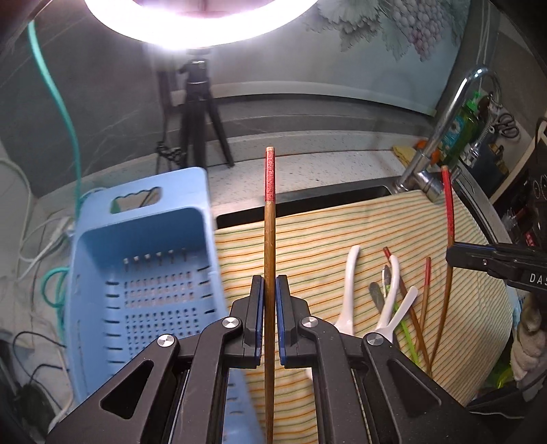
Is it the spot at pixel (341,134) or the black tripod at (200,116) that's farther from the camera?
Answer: The spot at pixel (341,134) is the farther one.
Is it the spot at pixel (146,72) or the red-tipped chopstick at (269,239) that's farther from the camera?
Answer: The spot at pixel (146,72) is the farther one.
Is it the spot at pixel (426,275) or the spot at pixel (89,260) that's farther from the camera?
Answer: The spot at pixel (426,275) is the farther one.
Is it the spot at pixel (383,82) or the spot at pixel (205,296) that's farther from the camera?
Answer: The spot at pixel (383,82) is the farther one.
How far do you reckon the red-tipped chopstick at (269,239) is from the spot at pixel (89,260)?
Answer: I'd say 234 mm.
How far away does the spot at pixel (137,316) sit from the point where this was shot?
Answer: The camera is 202 mm from the spot at pixel (137,316).
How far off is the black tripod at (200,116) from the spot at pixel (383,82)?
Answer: I get 433 mm.
